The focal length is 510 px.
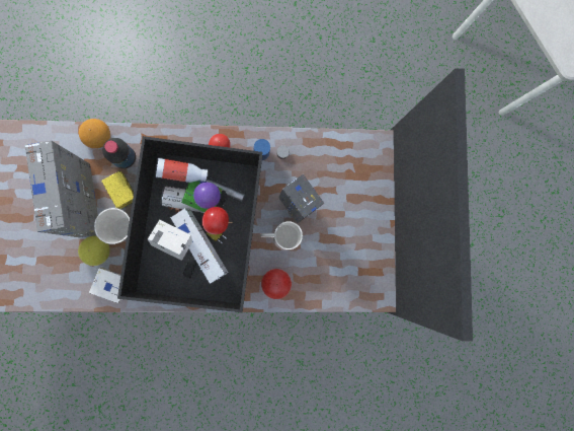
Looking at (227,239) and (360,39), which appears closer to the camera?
(227,239)

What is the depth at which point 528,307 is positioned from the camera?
208.8 cm

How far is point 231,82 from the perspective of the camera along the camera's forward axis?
2085 mm

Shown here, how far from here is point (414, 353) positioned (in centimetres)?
203.9

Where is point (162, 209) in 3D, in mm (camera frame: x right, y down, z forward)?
(-345, -17, 1421)

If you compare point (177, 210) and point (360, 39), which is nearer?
point (177, 210)

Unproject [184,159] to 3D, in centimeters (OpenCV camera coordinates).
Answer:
(-28.8, -15.7, 143.8)

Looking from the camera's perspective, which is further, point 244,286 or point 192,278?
point 192,278

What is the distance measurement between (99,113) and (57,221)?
3.369ft

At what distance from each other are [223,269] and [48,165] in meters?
0.480

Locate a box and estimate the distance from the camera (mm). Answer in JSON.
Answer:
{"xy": [300, 198], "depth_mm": 1268}

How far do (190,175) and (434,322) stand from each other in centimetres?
68.2

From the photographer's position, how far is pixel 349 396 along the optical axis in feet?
6.585

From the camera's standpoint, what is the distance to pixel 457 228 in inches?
40.12

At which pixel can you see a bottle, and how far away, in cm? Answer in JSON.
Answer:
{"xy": [179, 170], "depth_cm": 128.6}

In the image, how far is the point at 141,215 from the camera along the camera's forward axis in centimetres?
133.7

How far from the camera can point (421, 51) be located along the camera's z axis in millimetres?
2154

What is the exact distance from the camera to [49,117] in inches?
79.58

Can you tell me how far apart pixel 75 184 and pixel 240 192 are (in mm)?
421
